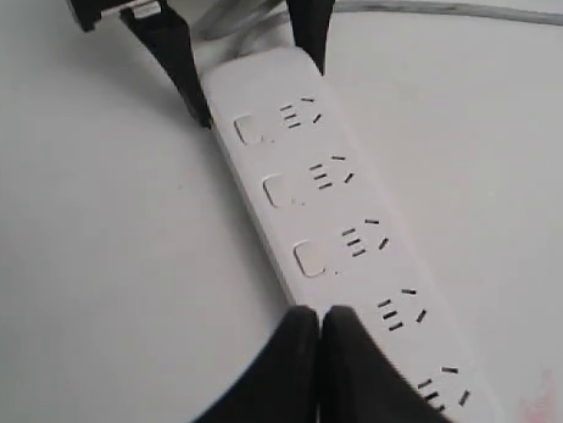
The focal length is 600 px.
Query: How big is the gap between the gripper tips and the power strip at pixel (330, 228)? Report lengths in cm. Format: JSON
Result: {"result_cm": 20}
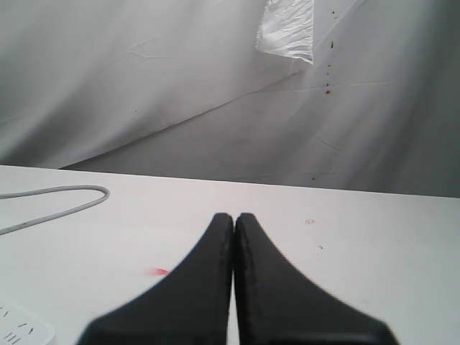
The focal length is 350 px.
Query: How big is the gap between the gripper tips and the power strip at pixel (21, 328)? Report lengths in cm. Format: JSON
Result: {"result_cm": 32}
